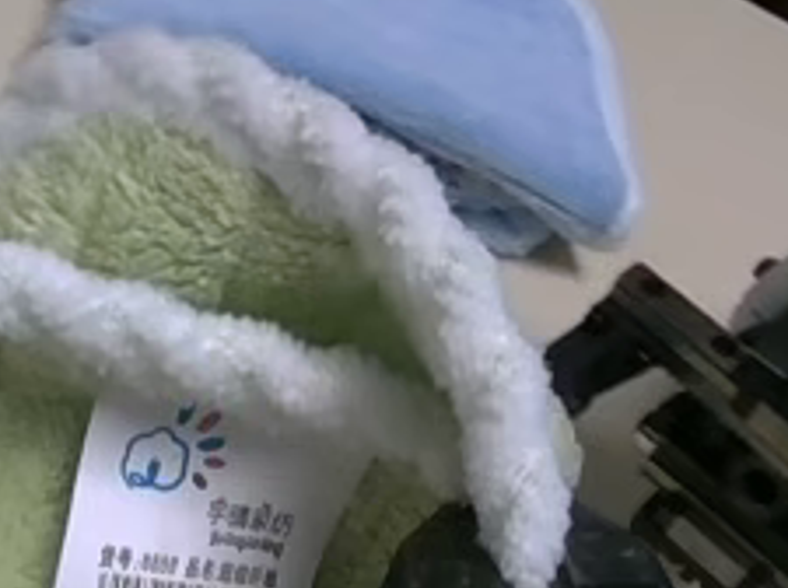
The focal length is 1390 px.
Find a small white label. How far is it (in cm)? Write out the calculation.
Position in the image: (197, 547)
Edges: (64, 526), (314, 580)
Size in pixels = √((314 − 64)² + (580 − 526)²) = 256 px
True size ≈ 2.6 cm
Depth = focal length × true size ÷ size in pixels = 1390 × 2.6 ÷ 256 = 14.1 cm
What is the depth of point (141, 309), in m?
0.140
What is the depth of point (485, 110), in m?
0.408
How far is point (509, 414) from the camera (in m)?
0.114
